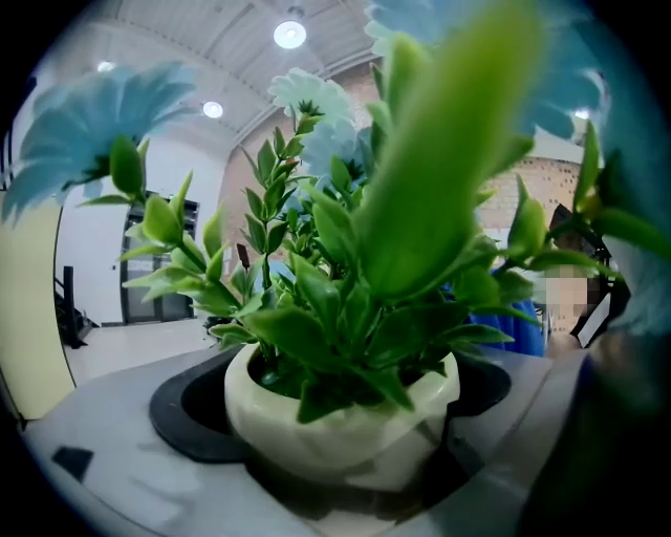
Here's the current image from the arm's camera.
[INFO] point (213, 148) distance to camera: 3450 millimetres
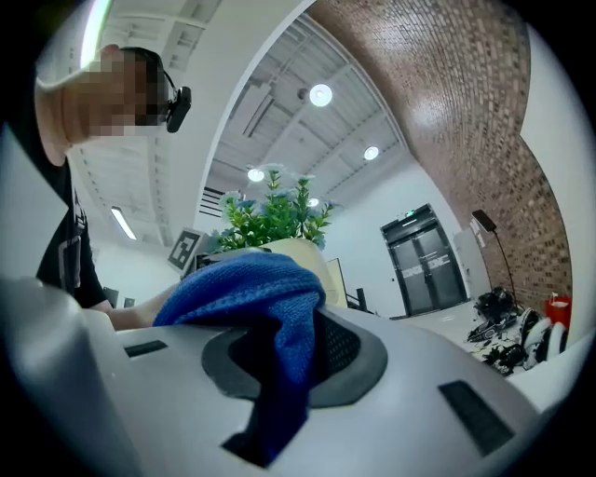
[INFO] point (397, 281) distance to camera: 3990 millimetres
